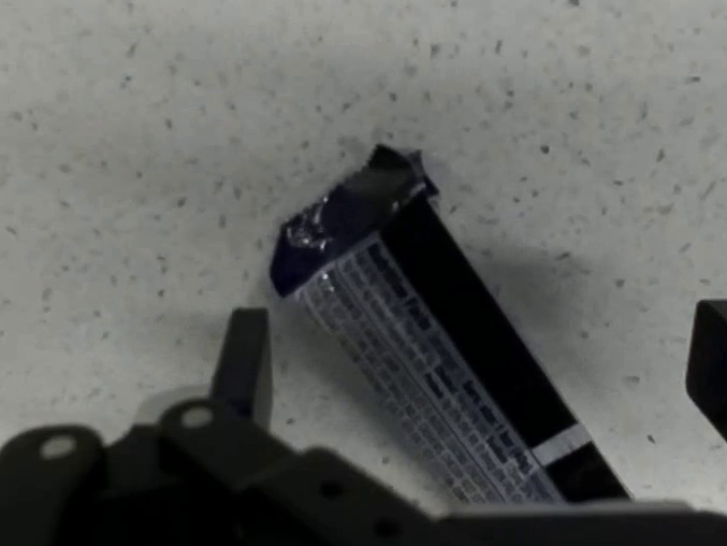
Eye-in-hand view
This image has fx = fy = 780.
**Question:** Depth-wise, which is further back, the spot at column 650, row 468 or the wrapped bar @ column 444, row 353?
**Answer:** The spot at column 650, row 468.

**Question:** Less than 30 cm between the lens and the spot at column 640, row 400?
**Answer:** Yes.

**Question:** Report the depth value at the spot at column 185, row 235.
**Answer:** About 19.1 cm.

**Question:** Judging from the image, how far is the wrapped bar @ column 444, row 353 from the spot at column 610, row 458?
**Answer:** About 6.4 cm.

